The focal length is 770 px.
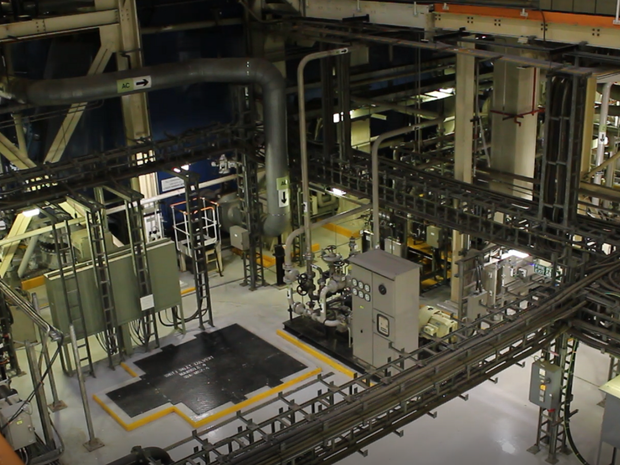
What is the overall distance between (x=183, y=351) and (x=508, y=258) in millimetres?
6373

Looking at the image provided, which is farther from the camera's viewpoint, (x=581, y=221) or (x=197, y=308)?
(x=197, y=308)

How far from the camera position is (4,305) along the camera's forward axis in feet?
42.0

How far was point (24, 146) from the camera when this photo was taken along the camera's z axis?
16004 mm

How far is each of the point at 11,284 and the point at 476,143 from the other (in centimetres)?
972

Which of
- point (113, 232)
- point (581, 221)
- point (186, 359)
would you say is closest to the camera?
point (581, 221)

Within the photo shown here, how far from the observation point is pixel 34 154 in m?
16.6

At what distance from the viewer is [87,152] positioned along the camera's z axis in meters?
16.3

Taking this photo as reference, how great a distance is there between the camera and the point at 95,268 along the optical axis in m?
13.6

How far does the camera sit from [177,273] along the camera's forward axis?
48.2 feet

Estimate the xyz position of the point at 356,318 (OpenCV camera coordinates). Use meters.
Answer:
(0.80, 1.50, 13.37)

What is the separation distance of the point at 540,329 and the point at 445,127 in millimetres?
10126

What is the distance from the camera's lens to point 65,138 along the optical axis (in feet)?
49.4

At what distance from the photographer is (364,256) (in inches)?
515

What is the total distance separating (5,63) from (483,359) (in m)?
11.0

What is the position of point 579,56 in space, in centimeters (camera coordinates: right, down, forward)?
(384, -250, 1097)

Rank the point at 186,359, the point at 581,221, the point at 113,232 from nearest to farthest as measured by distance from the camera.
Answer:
the point at 581,221 < the point at 186,359 < the point at 113,232

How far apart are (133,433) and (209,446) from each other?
498 centimetres

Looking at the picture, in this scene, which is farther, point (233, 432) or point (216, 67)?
point (216, 67)

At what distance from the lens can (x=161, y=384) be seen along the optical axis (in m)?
13.7

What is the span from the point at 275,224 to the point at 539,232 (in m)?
5.84

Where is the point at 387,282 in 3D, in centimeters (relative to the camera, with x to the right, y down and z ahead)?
(125, 82, 1240)

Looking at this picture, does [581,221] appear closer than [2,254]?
Yes
